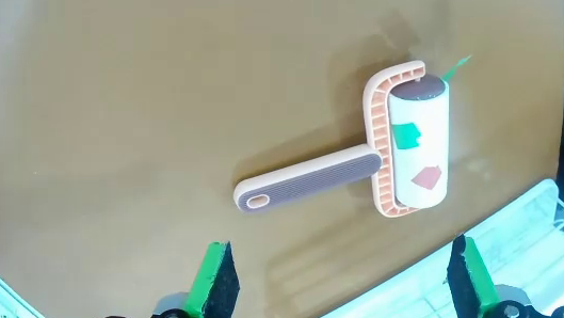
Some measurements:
Estimate the width of the white roll located at column 417, row 104: is it below 2 cm? Answer in JSON.
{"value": false}
With respect to the picture, does the white roll located at column 417, row 104 head down or up to reach the lint roller located at column 403, row 155? Answer in JSON.
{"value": "down"}
which way should the lint roller located at column 403, row 155 move sideways to be horizontally centered in the image? one word please. Answer in JSON.
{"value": "left"}
